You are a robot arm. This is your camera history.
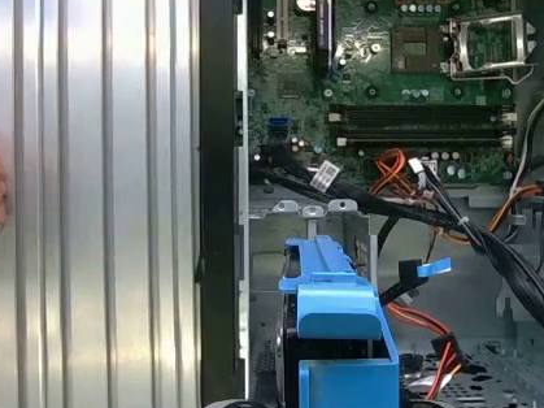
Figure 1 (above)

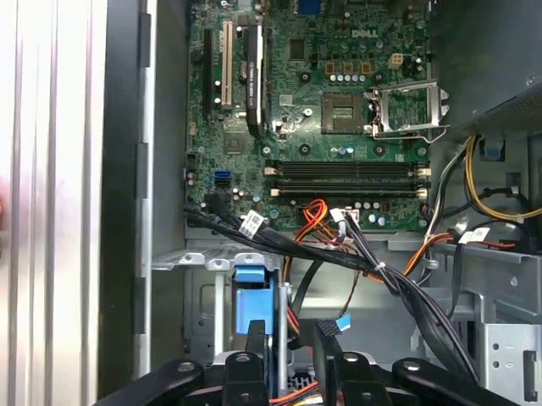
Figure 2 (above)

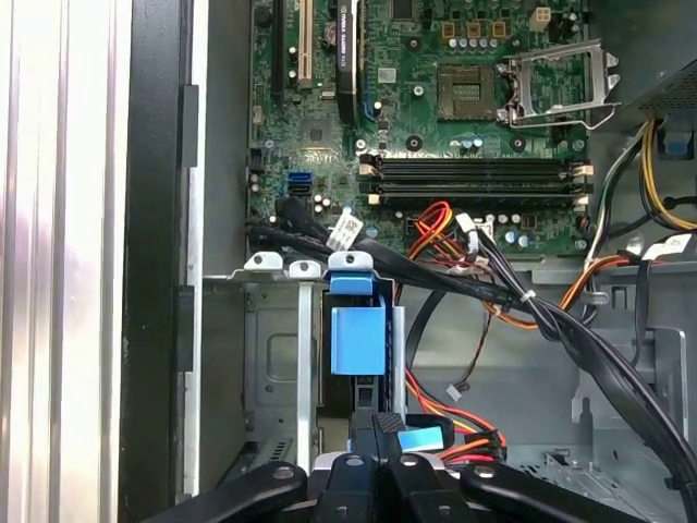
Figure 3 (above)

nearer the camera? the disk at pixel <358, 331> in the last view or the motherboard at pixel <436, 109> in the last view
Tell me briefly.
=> the disk
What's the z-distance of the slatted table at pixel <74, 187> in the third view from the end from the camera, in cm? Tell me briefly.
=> Roughly 46.9 cm from the viewpoint.
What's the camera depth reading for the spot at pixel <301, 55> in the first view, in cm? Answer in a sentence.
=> The camera is 44.2 cm from the spot at pixel <301, 55> in the first view.
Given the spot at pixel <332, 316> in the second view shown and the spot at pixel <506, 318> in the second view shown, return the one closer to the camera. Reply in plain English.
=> The spot at pixel <506, 318> in the second view shown, by the look of it.
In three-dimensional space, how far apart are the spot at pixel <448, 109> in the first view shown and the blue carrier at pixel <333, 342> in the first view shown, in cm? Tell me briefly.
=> Estimated: 36.6 cm.
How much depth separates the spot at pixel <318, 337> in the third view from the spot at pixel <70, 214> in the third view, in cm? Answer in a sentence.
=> I'd say 16.4 cm.
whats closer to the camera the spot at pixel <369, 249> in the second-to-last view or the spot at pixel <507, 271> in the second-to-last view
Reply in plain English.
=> The spot at pixel <507, 271> in the second-to-last view, it seems.
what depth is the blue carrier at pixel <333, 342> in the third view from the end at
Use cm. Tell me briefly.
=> 11.6 cm or so.
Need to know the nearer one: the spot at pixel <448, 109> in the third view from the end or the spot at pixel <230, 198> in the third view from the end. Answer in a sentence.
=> The spot at pixel <230, 198> in the third view from the end is nearer.
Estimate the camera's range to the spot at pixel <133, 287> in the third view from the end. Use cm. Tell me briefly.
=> Roughly 47.2 cm from the viewpoint.
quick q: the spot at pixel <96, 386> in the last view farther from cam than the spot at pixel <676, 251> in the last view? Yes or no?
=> yes
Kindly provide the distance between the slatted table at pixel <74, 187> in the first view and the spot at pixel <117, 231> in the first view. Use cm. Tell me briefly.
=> Straight line: 5.5 cm.
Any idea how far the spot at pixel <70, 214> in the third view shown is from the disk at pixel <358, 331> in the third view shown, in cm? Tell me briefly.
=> Looks like 28.7 cm.
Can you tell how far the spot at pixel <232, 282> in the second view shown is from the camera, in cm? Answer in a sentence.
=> It's about 20.3 cm away.
